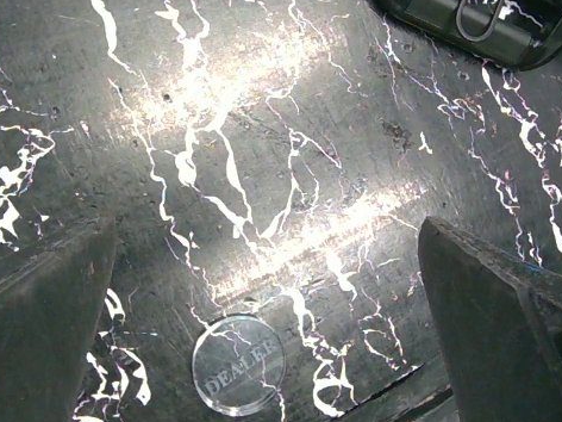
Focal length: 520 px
Left or right of the gripper: the case handle at (491, 5)? right
How far forward along the tool axis does the case handle at (491, 5) sit relative to the gripper's fingertips? 23.9 cm
